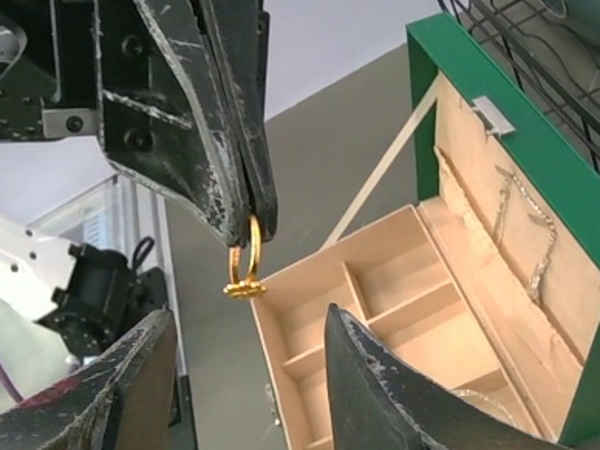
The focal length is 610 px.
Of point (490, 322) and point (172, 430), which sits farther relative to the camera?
point (172, 430)

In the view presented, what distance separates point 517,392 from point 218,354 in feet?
0.981

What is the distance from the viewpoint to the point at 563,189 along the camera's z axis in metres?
0.289

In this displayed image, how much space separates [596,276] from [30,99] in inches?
11.62

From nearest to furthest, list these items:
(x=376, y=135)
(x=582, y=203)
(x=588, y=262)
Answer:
1. (x=582, y=203)
2. (x=588, y=262)
3. (x=376, y=135)

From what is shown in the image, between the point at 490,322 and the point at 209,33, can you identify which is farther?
the point at 490,322

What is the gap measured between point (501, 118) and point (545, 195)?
5.4cm

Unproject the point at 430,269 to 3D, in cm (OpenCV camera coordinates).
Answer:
(11.6, 4.0, 54.7)

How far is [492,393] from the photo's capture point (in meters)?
0.447

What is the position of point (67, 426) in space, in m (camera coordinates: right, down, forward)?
(-0.030, 0.026, 0.076)

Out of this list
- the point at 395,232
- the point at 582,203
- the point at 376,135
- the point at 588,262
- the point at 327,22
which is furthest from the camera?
the point at 327,22

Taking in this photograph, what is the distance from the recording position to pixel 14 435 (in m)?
0.072

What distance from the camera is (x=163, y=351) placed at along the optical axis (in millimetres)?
121

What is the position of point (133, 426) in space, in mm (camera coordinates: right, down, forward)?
(-26, 31, 92)

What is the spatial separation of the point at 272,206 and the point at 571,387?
28.9cm

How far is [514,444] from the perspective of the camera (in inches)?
2.85

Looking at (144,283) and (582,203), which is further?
(144,283)

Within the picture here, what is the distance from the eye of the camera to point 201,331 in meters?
0.625

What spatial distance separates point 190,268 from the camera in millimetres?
687

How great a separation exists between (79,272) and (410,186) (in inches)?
12.97

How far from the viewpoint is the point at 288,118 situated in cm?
76.6

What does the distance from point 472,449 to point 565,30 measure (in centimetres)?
65.0

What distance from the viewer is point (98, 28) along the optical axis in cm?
18.7
